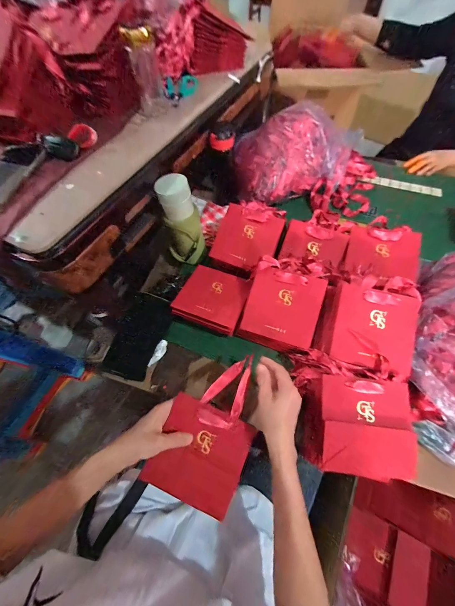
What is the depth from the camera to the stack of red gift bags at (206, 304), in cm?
54.5
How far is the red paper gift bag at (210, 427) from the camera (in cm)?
40.0
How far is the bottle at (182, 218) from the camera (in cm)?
57.5
